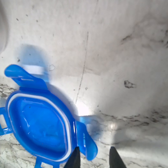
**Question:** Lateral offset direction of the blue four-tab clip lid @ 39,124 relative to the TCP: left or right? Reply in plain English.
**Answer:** Measured against the claw, the blue four-tab clip lid @ 39,124 lies left.

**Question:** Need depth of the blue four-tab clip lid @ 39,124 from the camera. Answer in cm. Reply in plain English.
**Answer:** From where the picture was taken, the blue four-tab clip lid @ 39,124 is about 11.3 cm away.

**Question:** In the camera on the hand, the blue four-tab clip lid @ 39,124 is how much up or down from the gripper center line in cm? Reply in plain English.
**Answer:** Viewed through the wrist-mounted camera, the blue four-tab clip lid @ 39,124 is displaced vertically from the gripper's boresight by 1.0 cm up.

